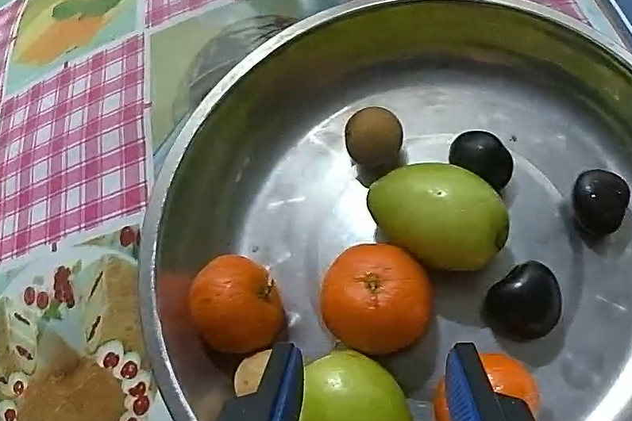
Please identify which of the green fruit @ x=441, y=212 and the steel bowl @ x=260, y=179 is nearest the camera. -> The green fruit
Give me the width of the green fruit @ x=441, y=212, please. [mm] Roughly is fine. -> 49 mm
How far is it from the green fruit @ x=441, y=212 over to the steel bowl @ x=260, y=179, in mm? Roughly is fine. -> 88 mm
